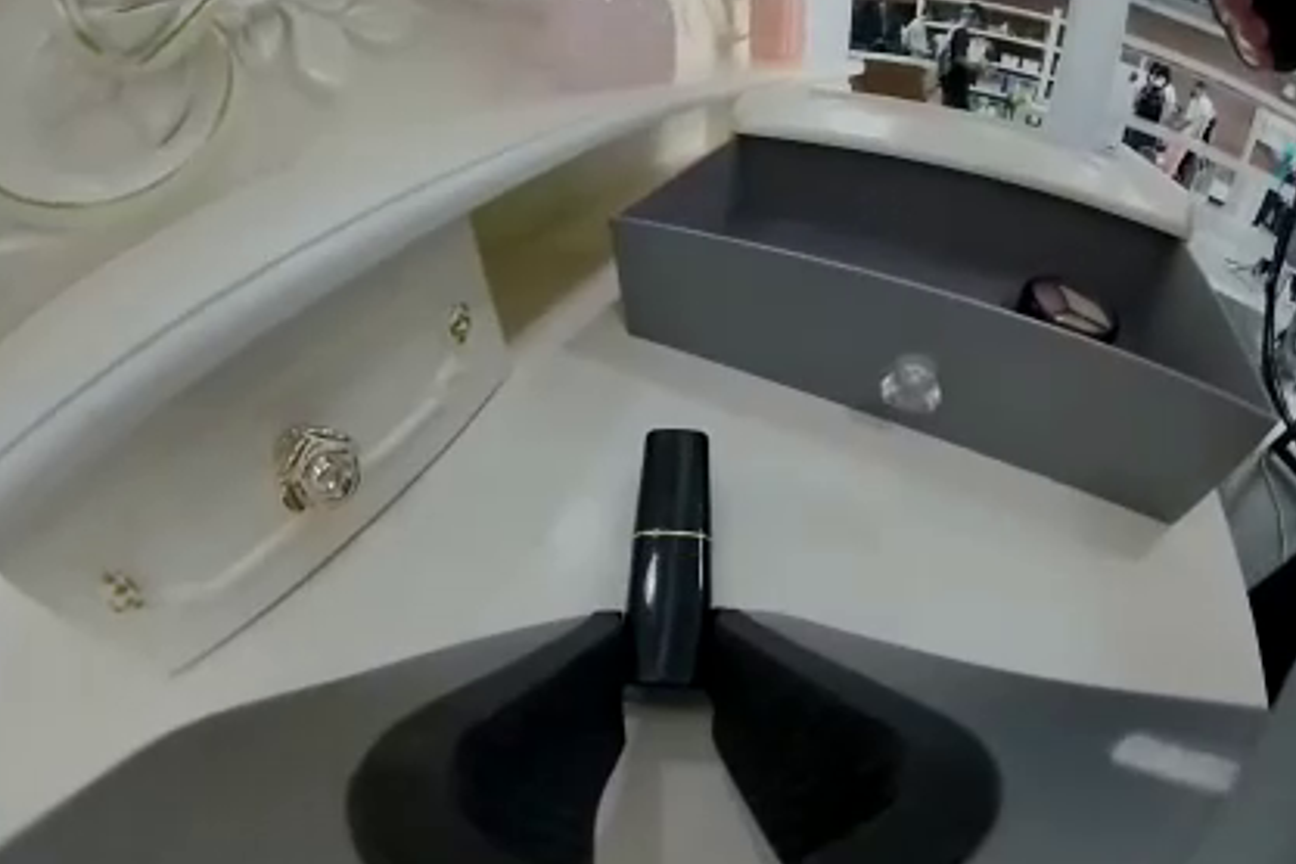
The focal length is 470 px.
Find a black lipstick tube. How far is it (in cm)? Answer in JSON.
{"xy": [669, 526], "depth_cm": 12.0}
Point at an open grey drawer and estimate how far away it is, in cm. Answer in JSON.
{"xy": [902, 340], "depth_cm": 14.0}
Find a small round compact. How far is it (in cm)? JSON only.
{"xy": [1064, 309], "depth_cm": 17.4}
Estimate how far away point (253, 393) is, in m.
0.093
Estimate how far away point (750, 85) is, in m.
0.270
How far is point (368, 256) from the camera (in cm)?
10.0
